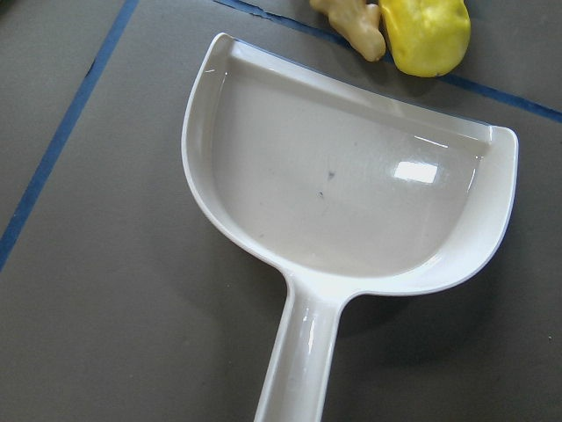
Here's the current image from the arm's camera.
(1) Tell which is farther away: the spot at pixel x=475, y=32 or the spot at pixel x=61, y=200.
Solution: The spot at pixel x=475, y=32
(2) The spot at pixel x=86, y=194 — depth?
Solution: ~283 millimeters
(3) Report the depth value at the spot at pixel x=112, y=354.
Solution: ~260 millimeters
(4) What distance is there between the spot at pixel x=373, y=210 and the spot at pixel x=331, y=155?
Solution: ~52 millimeters
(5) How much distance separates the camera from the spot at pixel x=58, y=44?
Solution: ~309 millimeters
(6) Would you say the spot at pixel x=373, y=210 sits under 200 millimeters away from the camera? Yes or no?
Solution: No
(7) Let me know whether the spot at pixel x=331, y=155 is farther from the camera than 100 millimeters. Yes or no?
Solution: Yes
